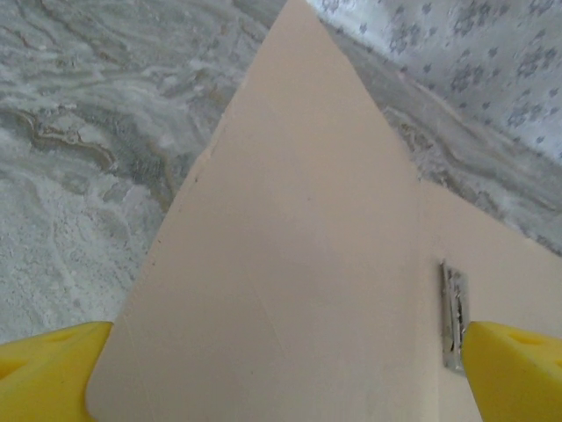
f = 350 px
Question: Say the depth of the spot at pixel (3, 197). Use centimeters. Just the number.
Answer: 20.9

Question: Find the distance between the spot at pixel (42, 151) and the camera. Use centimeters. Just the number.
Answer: 23.3

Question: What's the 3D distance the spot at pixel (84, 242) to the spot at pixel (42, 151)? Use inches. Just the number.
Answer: 2.9

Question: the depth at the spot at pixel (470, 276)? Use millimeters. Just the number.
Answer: 346

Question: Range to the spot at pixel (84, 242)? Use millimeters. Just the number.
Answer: 216

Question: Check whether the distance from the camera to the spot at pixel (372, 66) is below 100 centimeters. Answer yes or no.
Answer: yes

